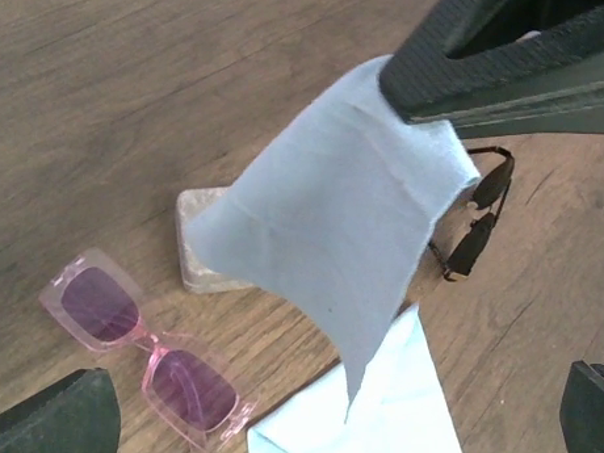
Tell me the depth offset from the spot at pixel (458, 239) to the spot at pixel (361, 13). Give it in millimetres.
Answer: about 131 mm
Tell me the depth offset from the spot at pixel (164, 445) to the spot at pixel (135, 189). Give it in millimetres.
Answer: about 82 mm
The spot at pixel (256, 440): less than 570 mm from camera? (Y/N)
Answer: Y
Quick one: depth of the spot at pixel (336, 431) in millimetres?
Answer: about 330 mm
what depth is the spot at pixel (93, 351) at
Give it in millimetres.
Answer: about 326 mm
The spot at pixel (458, 239) is how far from the spot at pixel (336, 431) in millimetres?
Answer: about 196 mm
